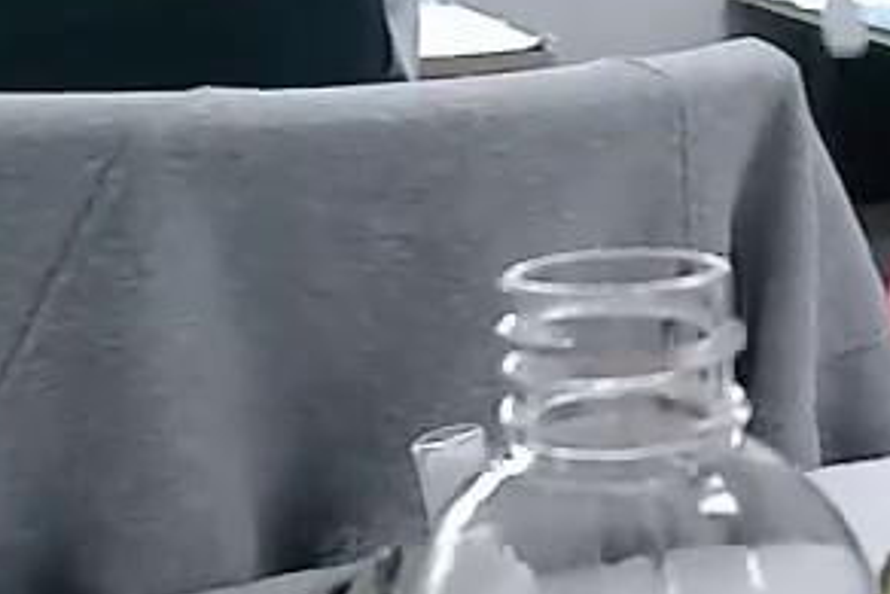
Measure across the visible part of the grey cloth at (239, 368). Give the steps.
Real size ≈ 18.7 cm
Opposite edges: (230, 95), (247, 576)
Apparent size = sqrt((247 - 230)^2 + (576 - 95)^2) = 481 px
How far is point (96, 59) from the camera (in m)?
0.807
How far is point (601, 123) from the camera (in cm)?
53.2
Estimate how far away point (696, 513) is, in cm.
11.7
